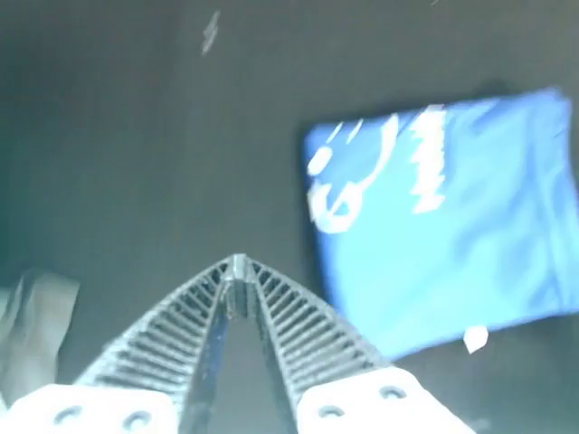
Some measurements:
Which of the spot at pixel [570, 216] and the spot at pixel [49, 127] is at the greater distance from the camera? The spot at pixel [49, 127] is more distant.
What distance is there between the spot at pixel [49, 127] and the blue shirt @ [443, 226]? It's about 346 millimeters.
The spot at pixel [570, 216] to the spot at pixel [531, 198], how far? I'd say 29 millimeters.
The spot at pixel [103, 43] to the spot at pixel [517, 226], how far? Looks like 382 millimeters.
